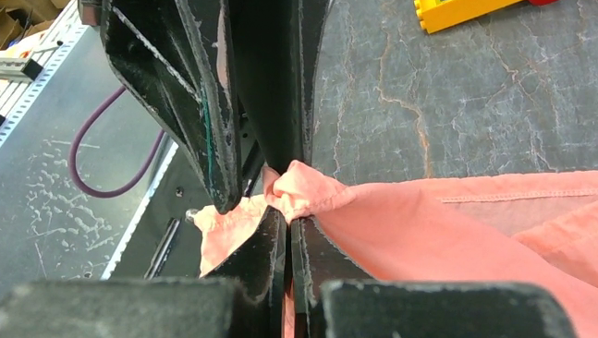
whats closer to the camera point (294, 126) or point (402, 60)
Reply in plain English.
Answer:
Point (294, 126), it seems.
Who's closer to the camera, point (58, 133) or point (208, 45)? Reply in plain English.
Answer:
Point (208, 45) sits closer.
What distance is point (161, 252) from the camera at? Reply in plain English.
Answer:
It's roughly 0.405 metres from the lens.
